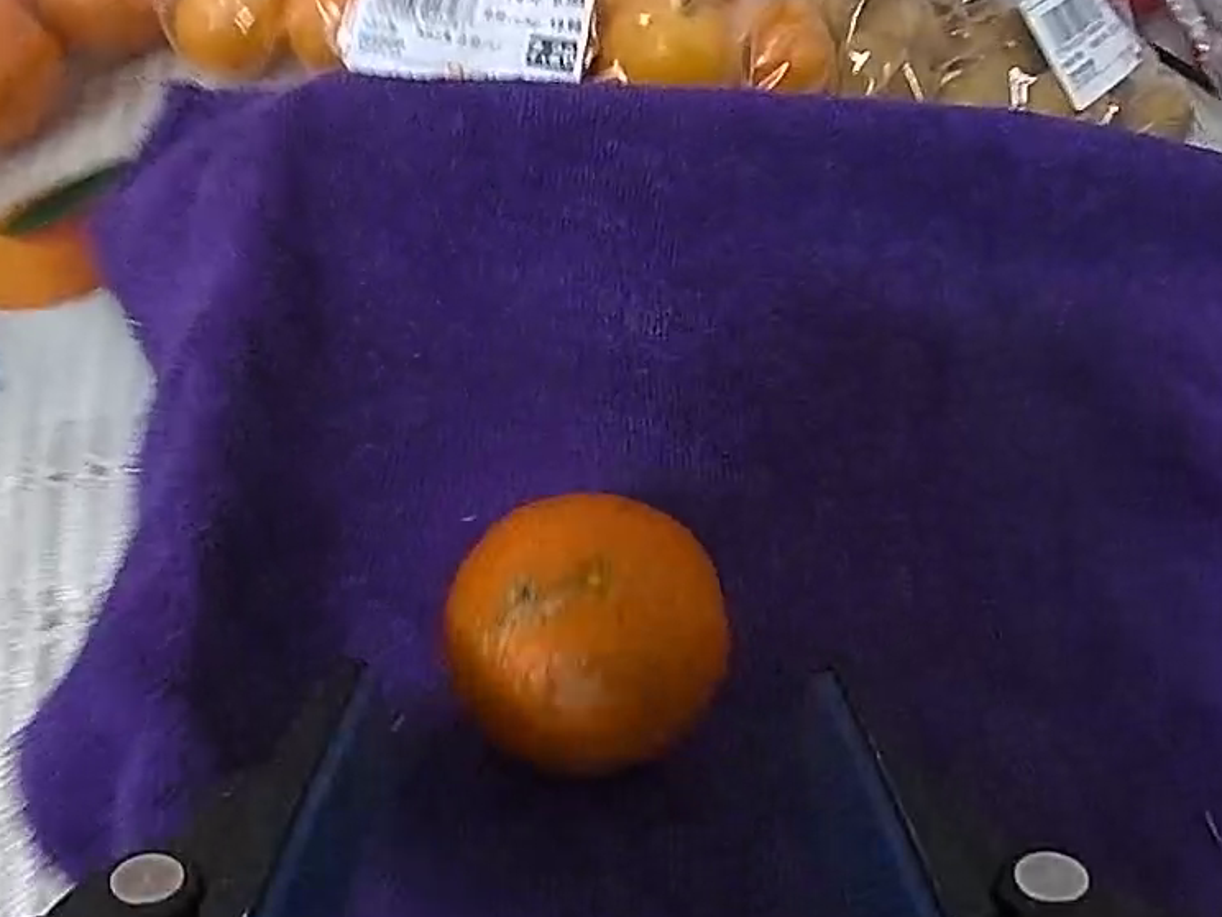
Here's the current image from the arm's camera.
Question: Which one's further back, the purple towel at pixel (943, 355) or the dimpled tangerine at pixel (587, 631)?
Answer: The purple towel is farther.

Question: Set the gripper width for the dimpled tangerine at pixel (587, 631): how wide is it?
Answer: Around 4.1 cm across.

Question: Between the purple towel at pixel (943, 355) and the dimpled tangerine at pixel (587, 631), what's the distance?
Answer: Straight line: 11.0 cm.

